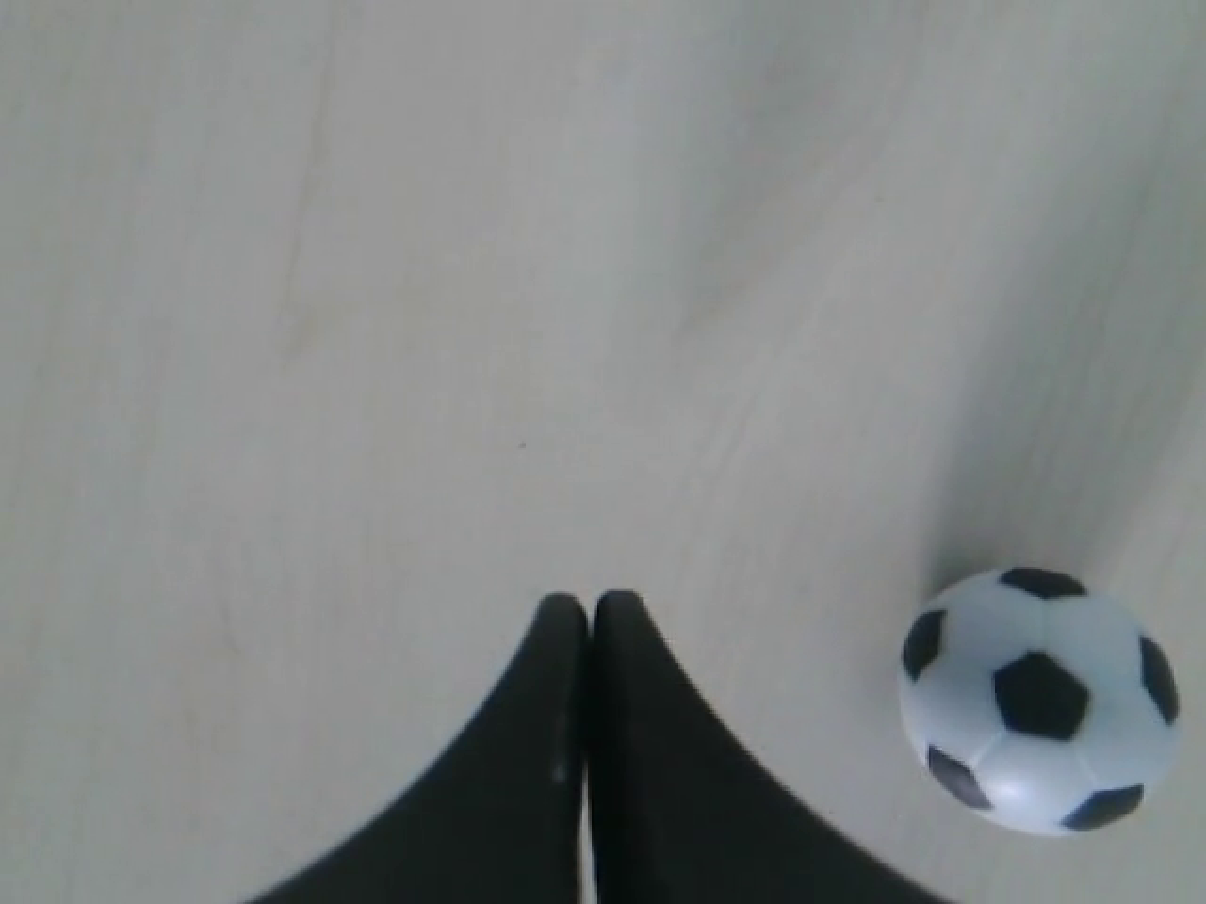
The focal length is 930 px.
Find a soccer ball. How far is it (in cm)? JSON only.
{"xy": [1037, 699], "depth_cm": 11.9}
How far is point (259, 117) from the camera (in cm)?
13.2
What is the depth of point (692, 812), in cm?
7.0
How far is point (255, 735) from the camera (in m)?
0.145
